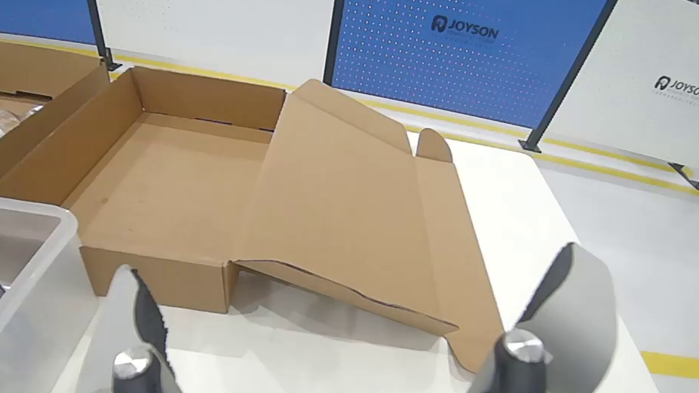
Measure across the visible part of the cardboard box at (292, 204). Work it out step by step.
Physical size: about 48.5 cm
Opposite edges: (32, 152), (477, 242)
Apparent size = sqrt((477 - 32)^2 + (242 - 152)^2) = 454 px
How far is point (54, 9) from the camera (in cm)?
218.8
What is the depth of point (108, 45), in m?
2.350
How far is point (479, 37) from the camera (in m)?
2.125
